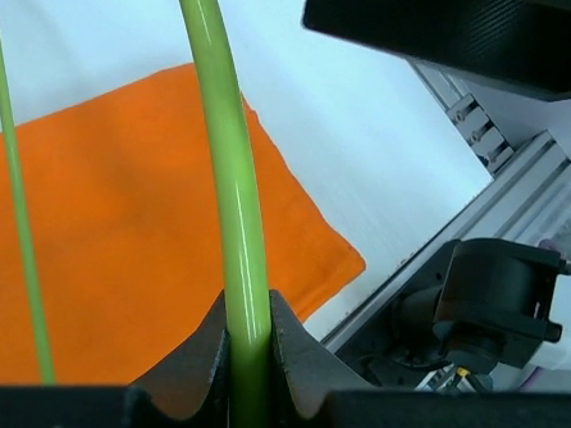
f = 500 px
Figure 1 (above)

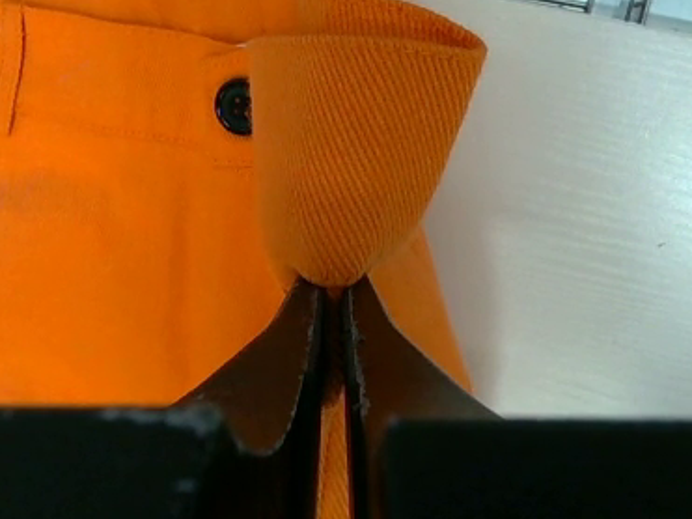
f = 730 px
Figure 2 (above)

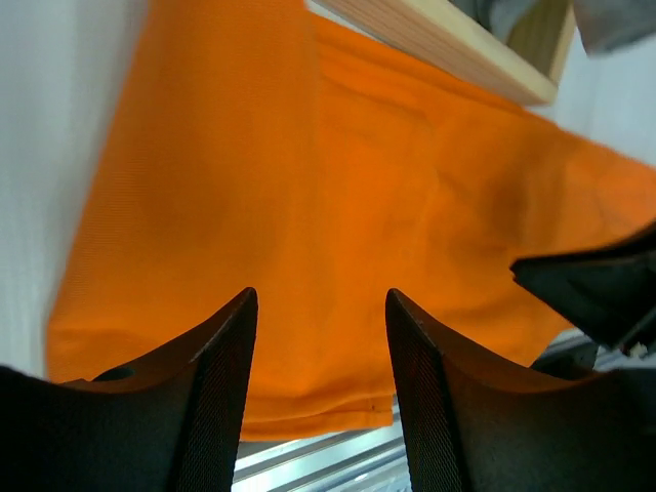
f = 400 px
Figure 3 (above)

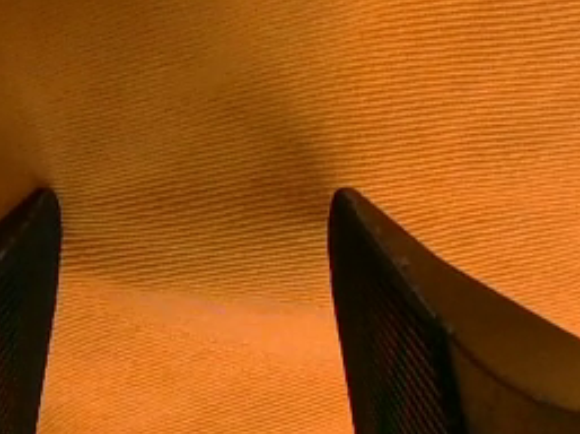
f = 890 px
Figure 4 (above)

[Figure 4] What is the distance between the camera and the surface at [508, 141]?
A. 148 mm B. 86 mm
A. 148 mm

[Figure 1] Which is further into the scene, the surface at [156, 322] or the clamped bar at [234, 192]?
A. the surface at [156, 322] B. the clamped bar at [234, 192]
A. the surface at [156, 322]

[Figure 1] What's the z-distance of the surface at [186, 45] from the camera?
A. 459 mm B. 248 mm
A. 459 mm

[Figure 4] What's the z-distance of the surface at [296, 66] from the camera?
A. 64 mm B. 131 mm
B. 131 mm

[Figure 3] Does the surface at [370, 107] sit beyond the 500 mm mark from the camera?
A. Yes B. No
B. No

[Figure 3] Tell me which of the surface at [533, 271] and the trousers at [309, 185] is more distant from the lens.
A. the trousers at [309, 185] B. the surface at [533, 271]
B. the surface at [533, 271]

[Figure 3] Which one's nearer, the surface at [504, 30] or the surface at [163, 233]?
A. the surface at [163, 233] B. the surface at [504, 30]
A. the surface at [163, 233]

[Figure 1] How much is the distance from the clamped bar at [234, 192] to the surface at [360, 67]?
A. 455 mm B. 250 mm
A. 455 mm

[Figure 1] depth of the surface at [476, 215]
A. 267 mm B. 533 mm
B. 533 mm

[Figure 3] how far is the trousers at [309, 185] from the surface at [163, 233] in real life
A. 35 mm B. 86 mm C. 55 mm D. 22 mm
B. 86 mm

